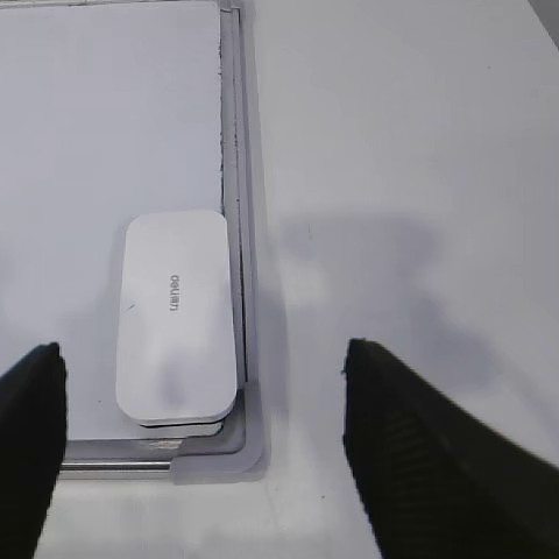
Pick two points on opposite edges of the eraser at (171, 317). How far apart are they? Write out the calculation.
Physical span: about 6.0 cm
Endpoints: (119, 317), (232, 317)
Span in the image = 232 - 119 = 113 px
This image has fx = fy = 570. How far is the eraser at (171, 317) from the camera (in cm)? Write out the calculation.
Depth = focal length * physical span / span in the image = 570 * 6.0 / 113 = 30.3 cm
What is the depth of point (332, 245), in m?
0.375
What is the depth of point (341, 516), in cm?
28.1
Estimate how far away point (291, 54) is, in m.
0.497
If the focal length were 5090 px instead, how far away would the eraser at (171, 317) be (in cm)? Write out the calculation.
Depth = focal length * physical span / span in the image = 5090 * 6.0 / 113 = 270.3 cm
